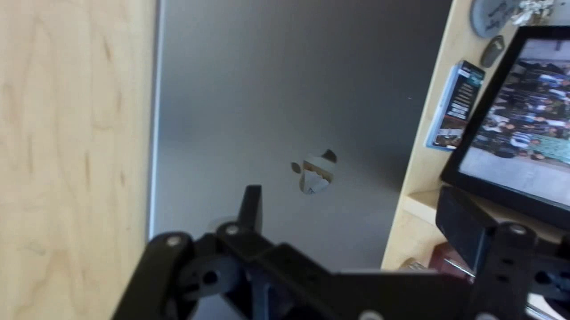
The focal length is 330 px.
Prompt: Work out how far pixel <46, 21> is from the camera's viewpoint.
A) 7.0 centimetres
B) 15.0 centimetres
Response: B

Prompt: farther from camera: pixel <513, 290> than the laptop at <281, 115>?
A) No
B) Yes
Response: A

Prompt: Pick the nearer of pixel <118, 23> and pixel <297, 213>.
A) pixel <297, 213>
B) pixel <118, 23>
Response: B

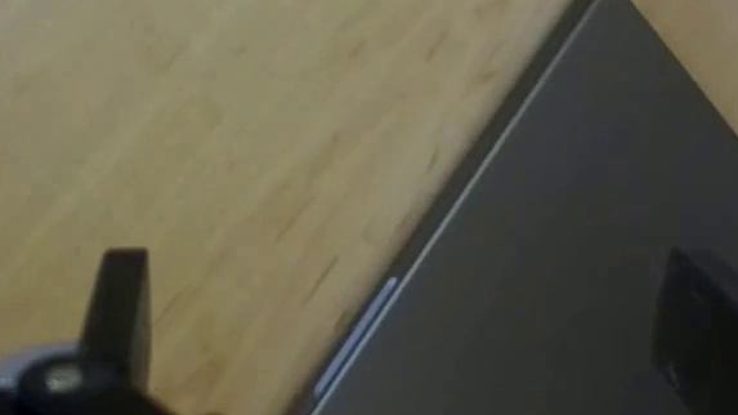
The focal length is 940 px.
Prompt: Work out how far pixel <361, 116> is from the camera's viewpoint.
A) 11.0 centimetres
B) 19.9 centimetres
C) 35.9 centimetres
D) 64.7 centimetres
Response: C

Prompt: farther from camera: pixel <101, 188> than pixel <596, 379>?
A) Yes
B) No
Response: B

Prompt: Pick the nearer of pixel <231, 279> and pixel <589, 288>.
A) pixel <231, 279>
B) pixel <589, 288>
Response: A

